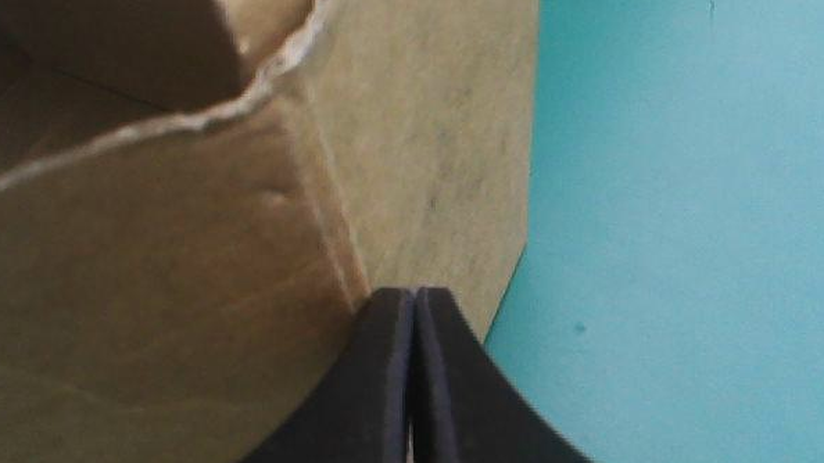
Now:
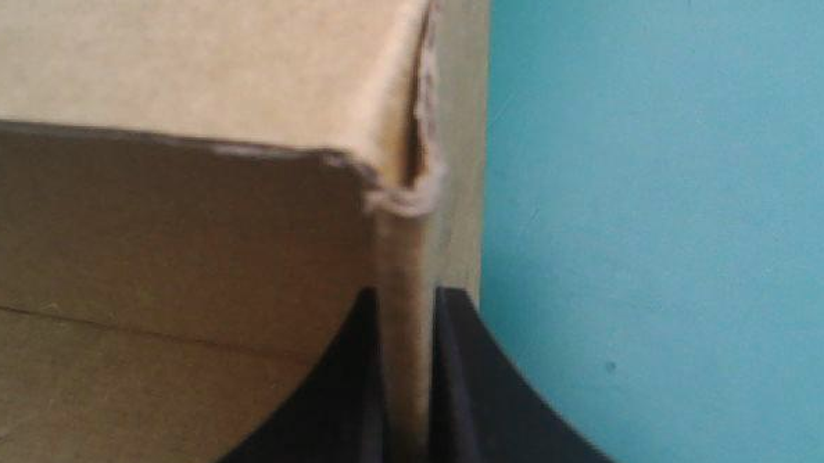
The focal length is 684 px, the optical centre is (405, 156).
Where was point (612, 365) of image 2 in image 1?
[582, 328]
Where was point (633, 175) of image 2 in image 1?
[633, 156]
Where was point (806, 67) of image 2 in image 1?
[821, 84]
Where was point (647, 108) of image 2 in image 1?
[657, 99]
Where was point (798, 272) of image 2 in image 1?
[789, 269]
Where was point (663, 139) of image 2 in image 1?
[669, 128]
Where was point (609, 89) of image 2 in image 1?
[622, 78]
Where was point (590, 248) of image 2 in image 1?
[578, 217]
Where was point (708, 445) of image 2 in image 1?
[670, 424]
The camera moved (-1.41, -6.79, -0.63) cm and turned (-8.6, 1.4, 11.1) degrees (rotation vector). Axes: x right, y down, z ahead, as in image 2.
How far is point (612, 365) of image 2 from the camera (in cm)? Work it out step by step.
Same point in image 1: (582, 328)
Lens distortion: small
Corrected for the turn = (582, 328) rotated by (8.6, -1.4, -11.1) degrees = (580, 188)
Shift in y = 188 - 365 = -177 px
Pixels from centre = 188 - 156 = 32 px
Depth = (focal length · move down - pixels from centre · move ahead) / shift = (684 · (-6.79) - 32 · (-0.63)) / (-177) = (-4644.36 - (-20.16)) / (-177) = -4624.2 / (-177) = 26.1 cm
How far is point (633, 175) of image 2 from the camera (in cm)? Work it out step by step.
Same point in image 1: (633, 156)
Lens distortion: small
Corrected for the turn = (633, 156) rotated by (8.6, -1.4, -11.1) degrees = (604, 11)
Shift in y = 11 - 175 = -164 px
Pixels from centre = 11 - 156 = -145 px
Depth = (focal length · move down - pixels from centre · move ahead) / shift = (684 · (-6.79) - (-145) · (-0.63)) / (-164) = (-4644.36 - 91.35) / (-164) = -4735.71 / (-164) = 28.9 cm
